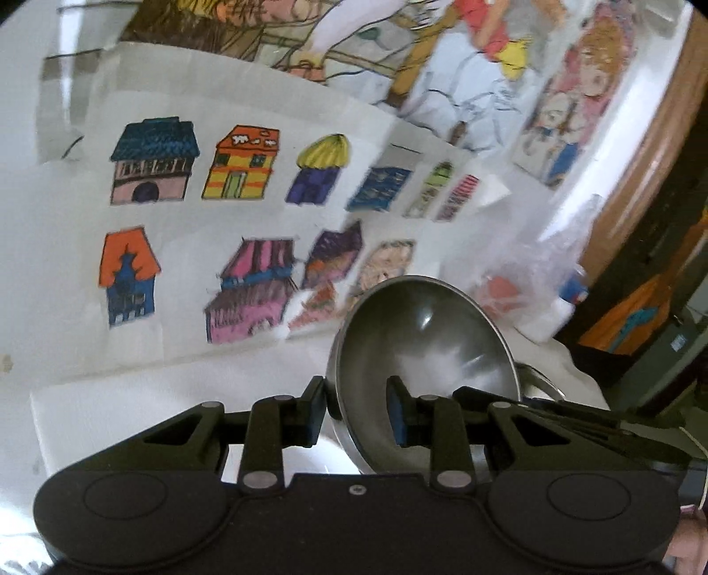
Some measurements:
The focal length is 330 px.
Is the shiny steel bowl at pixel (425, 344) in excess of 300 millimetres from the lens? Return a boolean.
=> false
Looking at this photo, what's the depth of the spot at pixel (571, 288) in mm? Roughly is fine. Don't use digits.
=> four hundred seventy-six millimetres
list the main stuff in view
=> metal container, black gripper, paper with house drawings, other colored pictures, clear plastic bag
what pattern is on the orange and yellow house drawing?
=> horizontal stripes
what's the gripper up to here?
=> It seems to be picking up or moving a rounded shiny metal container.
